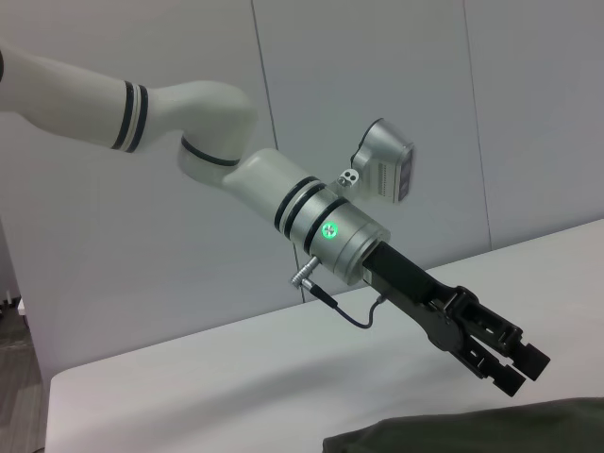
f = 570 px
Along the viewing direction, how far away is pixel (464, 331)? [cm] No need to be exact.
47cm
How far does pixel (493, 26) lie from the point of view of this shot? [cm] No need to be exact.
103cm
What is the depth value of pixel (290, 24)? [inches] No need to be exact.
35in
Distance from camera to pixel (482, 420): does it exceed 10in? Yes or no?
yes
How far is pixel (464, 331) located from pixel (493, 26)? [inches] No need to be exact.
29in
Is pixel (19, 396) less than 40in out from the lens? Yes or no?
no
